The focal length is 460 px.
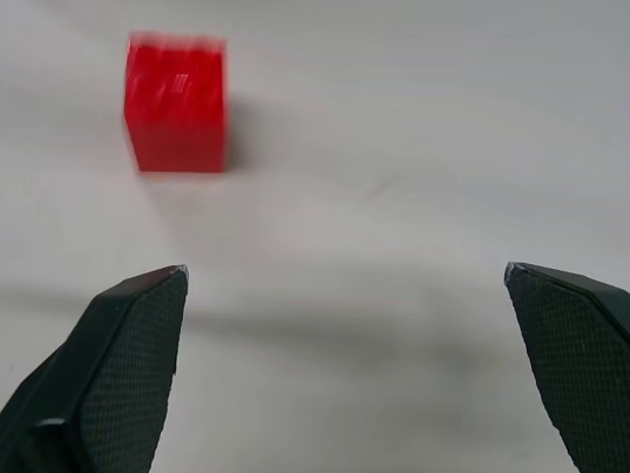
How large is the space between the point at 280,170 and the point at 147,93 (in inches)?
2.15

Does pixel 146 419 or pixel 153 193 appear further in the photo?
pixel 153 193

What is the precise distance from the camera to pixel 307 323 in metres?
0.142

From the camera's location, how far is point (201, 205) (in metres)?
0.162

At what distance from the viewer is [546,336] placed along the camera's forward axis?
8.6cm

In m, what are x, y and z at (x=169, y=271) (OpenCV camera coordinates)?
(-0.028, 0.007, 0.090)

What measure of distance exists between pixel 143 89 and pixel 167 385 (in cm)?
9.5

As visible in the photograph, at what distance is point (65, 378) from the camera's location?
6.0cm

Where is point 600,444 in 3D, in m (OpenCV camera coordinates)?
(0.044, 0.032, 0.072)

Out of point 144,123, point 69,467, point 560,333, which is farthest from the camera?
point 144,123

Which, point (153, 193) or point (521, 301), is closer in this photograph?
point (521, 301)

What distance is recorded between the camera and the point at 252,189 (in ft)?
0.553

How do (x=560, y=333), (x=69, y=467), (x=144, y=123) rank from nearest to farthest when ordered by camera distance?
1. (x=69, y=467)
2. (x=560, y=333)
3. (x=144, y=123)

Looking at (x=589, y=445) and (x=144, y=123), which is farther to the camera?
(x=144, y=123)

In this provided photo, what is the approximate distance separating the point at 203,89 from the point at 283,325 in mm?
78

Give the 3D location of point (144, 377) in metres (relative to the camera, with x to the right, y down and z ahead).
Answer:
(-0.027, 0.023, 0.074)

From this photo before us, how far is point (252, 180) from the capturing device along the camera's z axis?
170 mm

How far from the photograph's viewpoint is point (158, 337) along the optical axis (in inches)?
3.20

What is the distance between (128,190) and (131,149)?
16mm

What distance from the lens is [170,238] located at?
0.507 feet

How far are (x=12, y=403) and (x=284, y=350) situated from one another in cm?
8.0

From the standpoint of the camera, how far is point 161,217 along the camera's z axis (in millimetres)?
157
